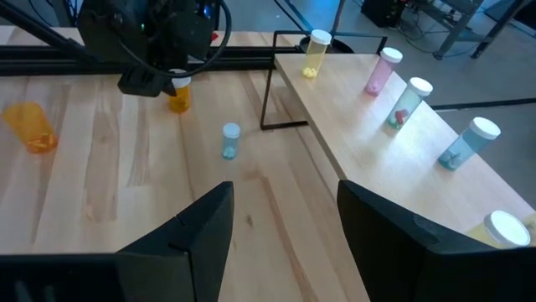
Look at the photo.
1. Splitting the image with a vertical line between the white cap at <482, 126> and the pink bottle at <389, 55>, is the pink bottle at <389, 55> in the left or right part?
left
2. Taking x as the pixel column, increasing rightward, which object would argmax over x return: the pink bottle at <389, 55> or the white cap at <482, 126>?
the white cap
